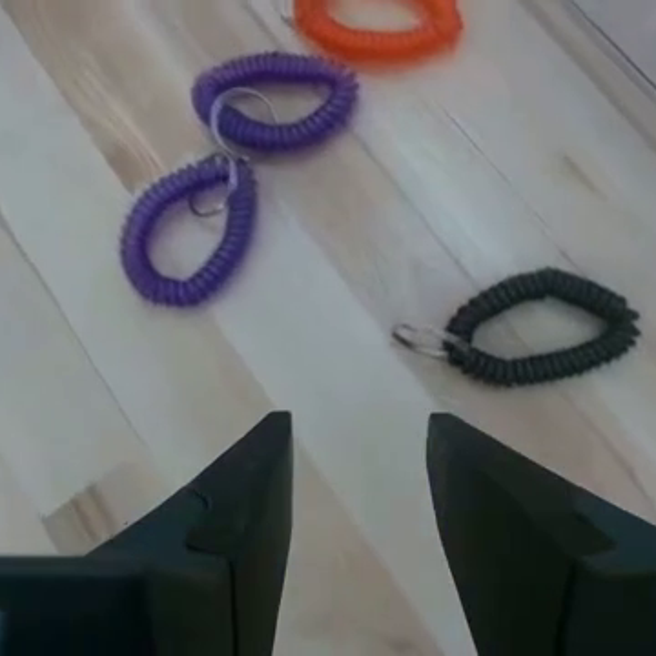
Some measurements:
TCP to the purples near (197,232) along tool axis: 11.2 centimetres
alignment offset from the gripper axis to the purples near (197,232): 4.9 centimetres to the left, then 1.5 centimetres up
